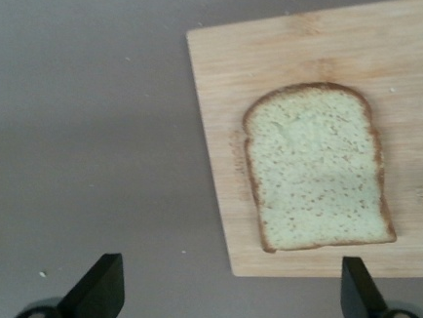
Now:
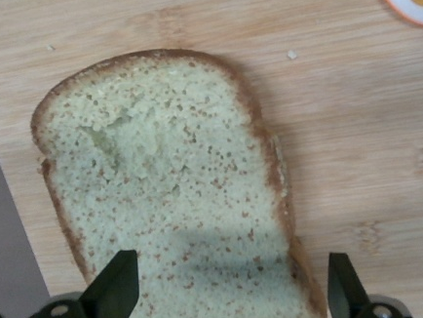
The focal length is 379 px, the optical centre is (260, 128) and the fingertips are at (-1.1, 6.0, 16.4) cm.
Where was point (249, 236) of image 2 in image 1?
[359, 188]
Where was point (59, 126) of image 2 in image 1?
[259, 120]
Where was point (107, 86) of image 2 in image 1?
[291, 101]
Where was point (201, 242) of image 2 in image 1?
[331, 189]
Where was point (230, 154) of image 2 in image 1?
[355, 142]
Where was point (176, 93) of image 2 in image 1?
[330, 108]
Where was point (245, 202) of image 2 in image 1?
[359, 169]
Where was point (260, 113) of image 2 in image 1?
[373, 121]
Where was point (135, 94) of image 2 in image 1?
[307, 106]
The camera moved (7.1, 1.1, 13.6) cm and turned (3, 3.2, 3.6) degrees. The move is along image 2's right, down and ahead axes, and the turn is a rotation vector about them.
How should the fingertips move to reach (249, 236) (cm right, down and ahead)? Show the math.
In image 1: (359, 188)
Lens distortion: small
With the camera's turn undone = (359, 188) rotated by (-3, -3.2, -3.6) degrees = (342, 202)
Shift in x = 342 - 249 = 93 px
Pixels from centre = 342 - 260 = 82 px
Depth = (focal length · move right - pixels from centre · move ahead) / shift = (379 · 7.1 - 82 · 13.6) / 93 = (2690.9 - 1115.2) / 93 = 1575.7 / 93 = 16.9 cm
Right of the camera = (x - centre x) · depth / focal length = (249 - 260) · 16.9 / 379 = -0.5 cm
Down from the camera = (y - centre y) · depth / focal length = (236 - 128) · 16.9 / 379 = 4.8 cm
Offset = (right, down, depth) - fingertips = (-0.5, 4.8, 16.9) - (-1.1, 6.0, 16.4) = (0.6, -1.2, 0.5) cm
Between the fingers? maybe
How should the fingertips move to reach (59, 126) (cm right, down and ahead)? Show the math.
In image 1: (259, 120)
Lens distortion: small
With the camera's turn undone = (259, 120) rotated by (-3, -3.2, -3.6) degrees = (238, 141)
Shift in x = 238 - 59 = 179 px
Pixels from centre = 238 - 260 = -22 px
Depth = (focal length · move right - pixels from centre · move ahead) / shift = (379 · 7.1 - (-22) · 13.6) / 179 = (2690.9 - (-299.2)) / 179 = 2990.1 / 179 = 16.7 cm
Right of the camera = (x - centre x) · depth / focal length = (59 - 260) · 16.7 / 379 = -8.9 cm
Down from the camera = (y - centre y) · depth / focal length = (126 - 128) · 16.7 / 379 = -0.1 cm
Offset = (right, down, depth) - fingertips = (-8.9, -0.1, 16.7) - (-1.1, 6.0, 16.4) = (-7.8, -6.1, 0.3) cm
Between the fingers? no
